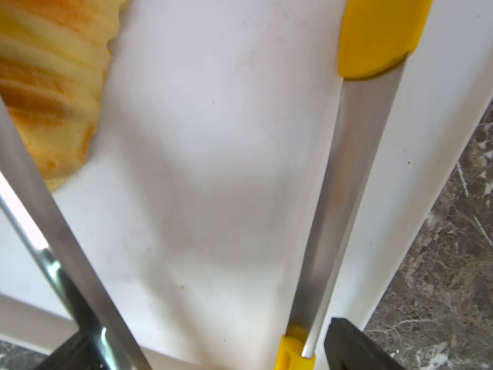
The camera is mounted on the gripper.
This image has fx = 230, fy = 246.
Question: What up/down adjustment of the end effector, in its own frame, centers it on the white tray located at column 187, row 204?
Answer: up: 1.2 in

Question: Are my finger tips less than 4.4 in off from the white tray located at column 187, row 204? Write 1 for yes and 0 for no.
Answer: 1

